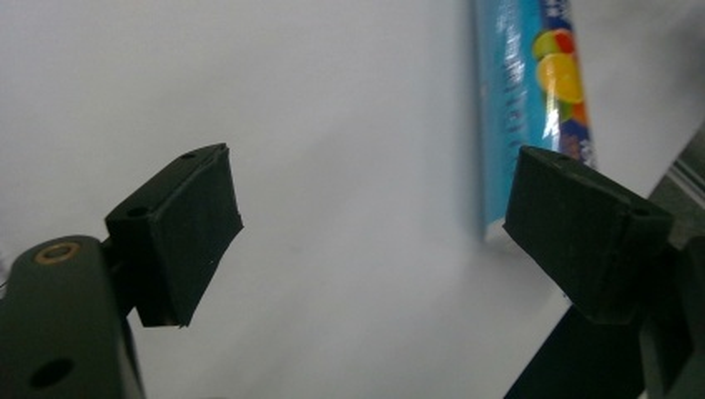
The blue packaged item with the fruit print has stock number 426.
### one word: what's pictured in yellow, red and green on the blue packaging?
Fruit

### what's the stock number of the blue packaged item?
Its stock number is 426.

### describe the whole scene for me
Two dark gripper fingers are open over a plain white surface. A glossy packaged item sits at the upper right, partly behind the right finger. The surface ends at the lower right, with a darker area beyond it.

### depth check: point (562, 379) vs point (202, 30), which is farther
point (202, 30)

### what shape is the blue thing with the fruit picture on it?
It's long and narrow, like a tube or stick-shaped pack.

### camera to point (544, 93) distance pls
19.7 cm

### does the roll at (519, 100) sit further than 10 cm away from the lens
yes

